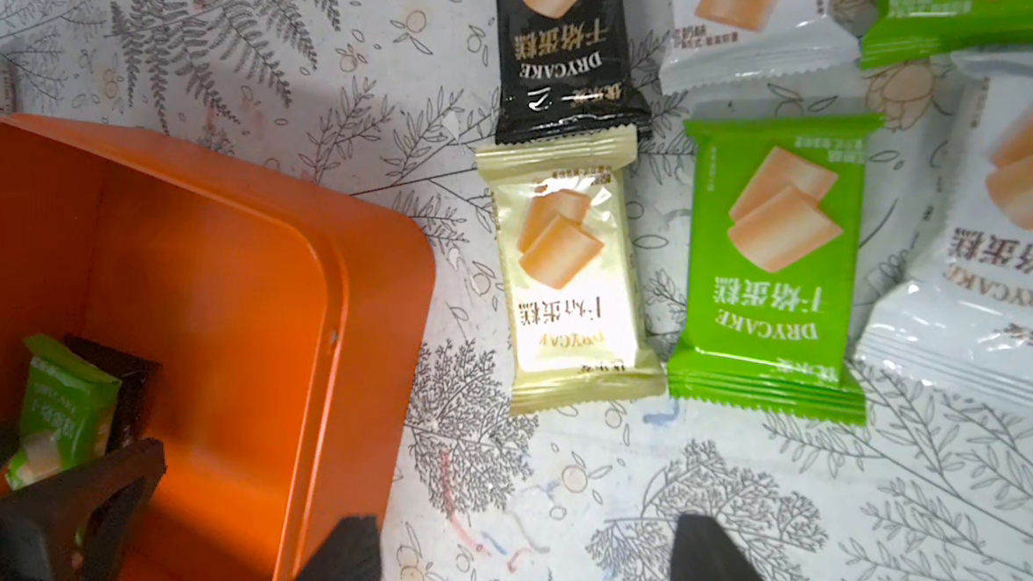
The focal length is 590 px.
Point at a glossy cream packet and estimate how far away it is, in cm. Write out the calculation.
Pixel: (565, 247)
Edges: (503, 279), (632, 261)
Size in the image = √((632 - 503)² + (279 - 261)²) = 130 px
True size ≈ 4.3 cm
Depth = focal length × true size / size in the image = 590 × 4.3 / 130 = 19.5 cm
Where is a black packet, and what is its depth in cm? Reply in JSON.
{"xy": [565, 57], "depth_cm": 18.8}
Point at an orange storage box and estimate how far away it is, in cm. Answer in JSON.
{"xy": [127, 240], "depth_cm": 28.0}
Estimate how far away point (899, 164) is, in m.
0.170
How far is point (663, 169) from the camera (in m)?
0.193
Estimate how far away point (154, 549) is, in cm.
27.8
